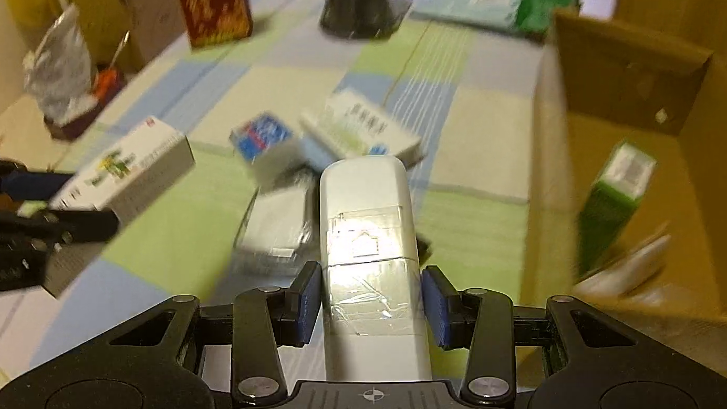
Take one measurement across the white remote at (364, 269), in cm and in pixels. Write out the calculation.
True size: about 3.3 cm
Edges: (324, 273), (418, 266)
Apparent size = sqrt((418 - 324)^2 + (273 - 266)^2) = 94 px
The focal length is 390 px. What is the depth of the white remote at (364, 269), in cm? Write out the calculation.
Depth = focal length * true size / apparent size = 390 * 3.3 / 94 = 13.7 cm
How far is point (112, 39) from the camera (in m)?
1.016
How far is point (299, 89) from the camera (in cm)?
48.4
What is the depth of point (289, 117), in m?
0.444
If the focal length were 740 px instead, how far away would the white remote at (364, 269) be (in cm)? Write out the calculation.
Depth = focal length * true size / apparent size = 740 * 3.3 / 94 = 26.0 cm
